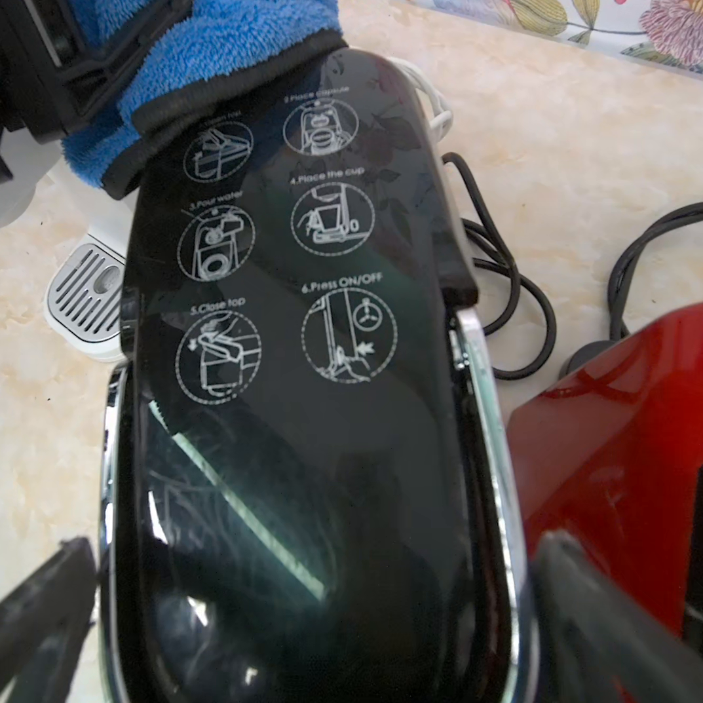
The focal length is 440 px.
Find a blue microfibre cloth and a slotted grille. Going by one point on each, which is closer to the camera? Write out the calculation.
Blue microfibre cloth: pixel (264, 21), depth ≈ 13.2 cm
Slotted grille: pixel (85, 289), depth ≈ 40.7 cm
Compare the depths: 13.2 < 40.7
Closer to the camera: blue microfibre cloth
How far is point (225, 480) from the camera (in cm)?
9.6
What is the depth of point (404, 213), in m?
0.113
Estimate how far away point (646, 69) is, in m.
0.411
